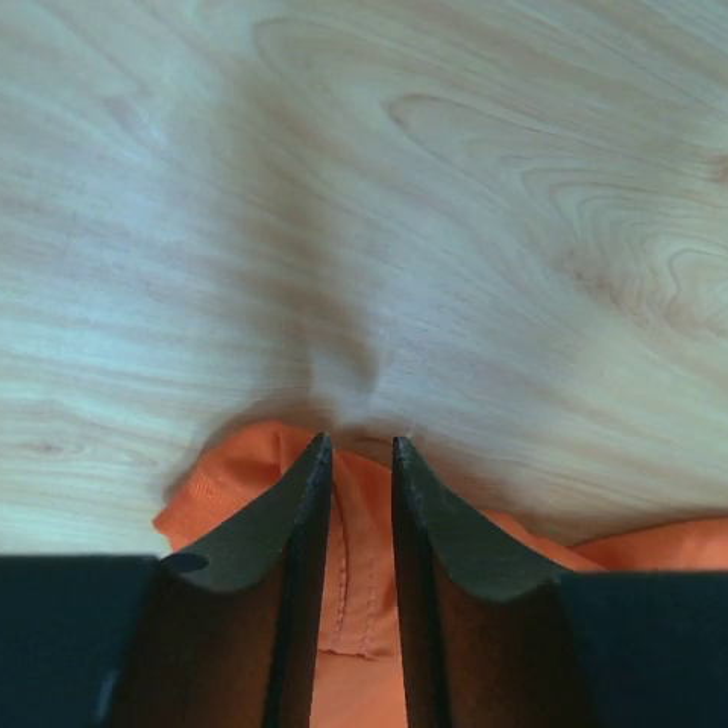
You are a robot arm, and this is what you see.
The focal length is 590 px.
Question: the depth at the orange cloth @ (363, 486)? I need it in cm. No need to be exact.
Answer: 16

